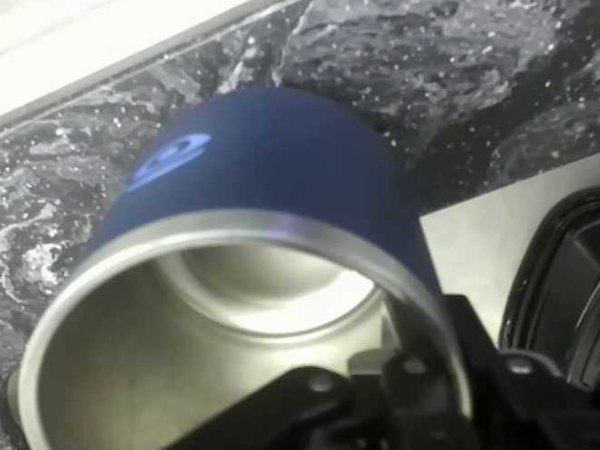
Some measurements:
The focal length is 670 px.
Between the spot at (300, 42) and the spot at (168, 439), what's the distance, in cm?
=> 13.0 cm
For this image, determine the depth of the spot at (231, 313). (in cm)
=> 22.1 cm
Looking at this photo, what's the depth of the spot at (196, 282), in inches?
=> 8.6 in
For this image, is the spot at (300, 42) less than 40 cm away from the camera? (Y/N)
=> Y
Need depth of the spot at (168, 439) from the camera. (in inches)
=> 7.2 in
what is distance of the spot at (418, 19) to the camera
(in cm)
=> 21.5 cm
